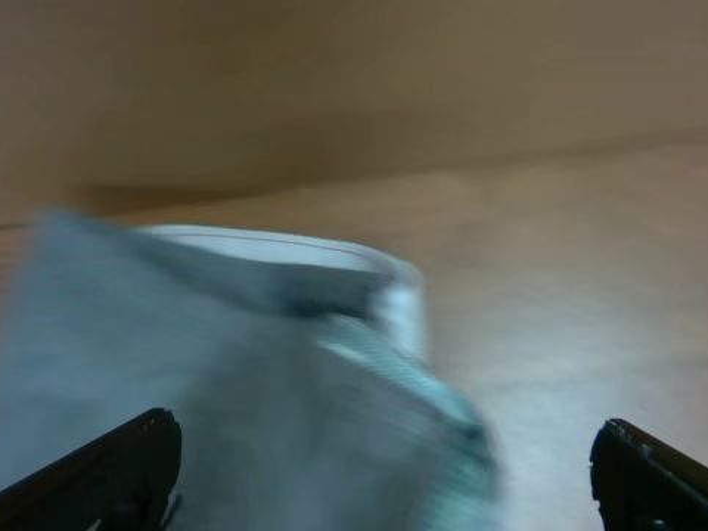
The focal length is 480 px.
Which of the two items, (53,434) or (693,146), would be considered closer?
(53,434)

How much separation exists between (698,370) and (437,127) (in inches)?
9.44

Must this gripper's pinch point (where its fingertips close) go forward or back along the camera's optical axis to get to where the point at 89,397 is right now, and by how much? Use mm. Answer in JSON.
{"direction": "forward", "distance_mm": 153}

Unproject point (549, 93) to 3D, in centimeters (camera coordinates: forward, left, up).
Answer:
(28.3, -11.9, 10.5)

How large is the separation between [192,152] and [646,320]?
32.5cm

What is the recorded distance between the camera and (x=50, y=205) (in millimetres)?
366

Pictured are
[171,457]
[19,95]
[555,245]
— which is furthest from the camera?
[555,245]

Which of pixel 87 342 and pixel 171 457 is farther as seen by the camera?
pixel 87 342

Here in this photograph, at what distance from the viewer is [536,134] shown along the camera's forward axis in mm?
332

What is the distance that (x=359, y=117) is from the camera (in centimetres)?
29.0

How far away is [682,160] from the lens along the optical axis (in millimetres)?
349

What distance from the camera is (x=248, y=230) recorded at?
14.76 inches

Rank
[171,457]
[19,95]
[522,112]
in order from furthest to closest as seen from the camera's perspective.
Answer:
[522,112] → [19,95] → [171,457]

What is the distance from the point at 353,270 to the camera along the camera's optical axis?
11.23 inches

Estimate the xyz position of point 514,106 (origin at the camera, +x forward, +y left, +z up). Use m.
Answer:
(0.294, -0.101, 0.100)

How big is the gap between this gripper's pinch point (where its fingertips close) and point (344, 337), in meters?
0.18

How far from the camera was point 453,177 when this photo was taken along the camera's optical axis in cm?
36.8

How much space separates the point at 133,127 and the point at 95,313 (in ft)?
0.34

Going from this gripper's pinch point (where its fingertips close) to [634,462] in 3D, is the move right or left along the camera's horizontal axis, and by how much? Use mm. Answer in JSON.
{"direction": "right", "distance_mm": 41}

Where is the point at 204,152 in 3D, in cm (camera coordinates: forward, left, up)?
(31.2, 9.4, 7.2)

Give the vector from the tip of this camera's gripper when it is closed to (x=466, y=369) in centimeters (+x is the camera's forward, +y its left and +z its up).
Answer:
(22.9, -7.1, -3.7)

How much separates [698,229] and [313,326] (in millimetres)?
287

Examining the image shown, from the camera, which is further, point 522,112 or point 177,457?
point 522,112

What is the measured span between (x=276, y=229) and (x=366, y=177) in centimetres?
8.0

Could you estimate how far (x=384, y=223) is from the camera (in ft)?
1.19

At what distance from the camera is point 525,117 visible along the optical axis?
1.010 ft

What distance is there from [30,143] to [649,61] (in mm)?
356
